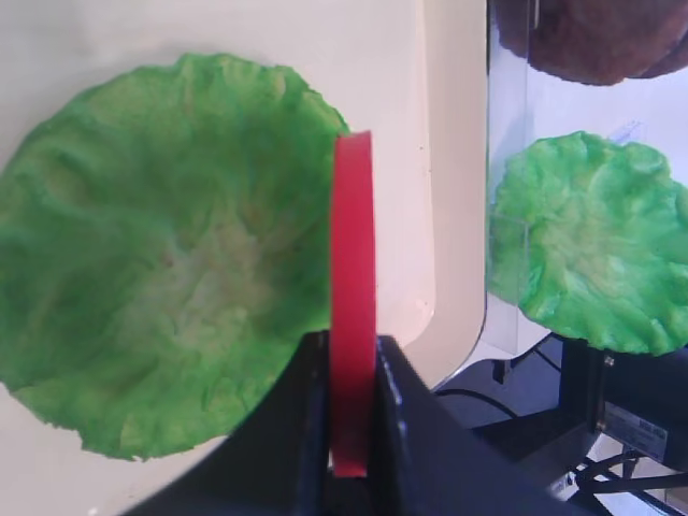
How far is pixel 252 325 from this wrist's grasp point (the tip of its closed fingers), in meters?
0.061

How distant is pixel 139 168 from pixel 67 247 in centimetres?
2.6

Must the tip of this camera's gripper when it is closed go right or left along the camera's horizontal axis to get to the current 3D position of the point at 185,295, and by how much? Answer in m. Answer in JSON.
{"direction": "left", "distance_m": 0.048}

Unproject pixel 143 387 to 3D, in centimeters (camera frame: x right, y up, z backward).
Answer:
(-5.9, -4.5, -15.4)

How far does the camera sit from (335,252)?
0.095 m

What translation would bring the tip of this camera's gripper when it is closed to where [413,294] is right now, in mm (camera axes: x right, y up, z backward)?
(32, -1, -136)

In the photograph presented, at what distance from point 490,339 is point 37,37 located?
0.243 meters

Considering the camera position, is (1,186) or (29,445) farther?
(29,445)

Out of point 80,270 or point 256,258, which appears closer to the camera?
point 80,270

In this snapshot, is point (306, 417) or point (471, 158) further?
point (471, 158)

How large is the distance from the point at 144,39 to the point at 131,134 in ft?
0.109

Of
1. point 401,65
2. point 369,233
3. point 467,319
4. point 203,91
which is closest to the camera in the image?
point 369,233

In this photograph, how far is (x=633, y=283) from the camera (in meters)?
0.256

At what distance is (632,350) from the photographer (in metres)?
0.270

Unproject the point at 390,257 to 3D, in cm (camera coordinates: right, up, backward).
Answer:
(2.1, -1.1, -24.0)

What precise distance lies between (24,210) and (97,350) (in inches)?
1.68

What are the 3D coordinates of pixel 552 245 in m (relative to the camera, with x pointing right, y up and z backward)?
(0.108, -0.006, -0.276)

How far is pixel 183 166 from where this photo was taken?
0.472 ft

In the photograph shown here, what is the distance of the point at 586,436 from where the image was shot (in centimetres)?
45.5

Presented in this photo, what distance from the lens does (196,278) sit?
0.157m

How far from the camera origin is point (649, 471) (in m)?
0.444

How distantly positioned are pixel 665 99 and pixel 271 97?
334 mm

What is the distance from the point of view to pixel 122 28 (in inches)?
5.65

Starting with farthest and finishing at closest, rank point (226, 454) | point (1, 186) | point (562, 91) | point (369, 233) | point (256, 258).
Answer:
point (562, 91), point (256, 258), point (1, 186), point (369, 233), point (226, 454)

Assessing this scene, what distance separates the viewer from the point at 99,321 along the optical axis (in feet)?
0.463

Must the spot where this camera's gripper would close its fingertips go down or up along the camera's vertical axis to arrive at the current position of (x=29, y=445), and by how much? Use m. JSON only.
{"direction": "down", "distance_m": 0.036}

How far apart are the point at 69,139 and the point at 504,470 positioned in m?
0.114
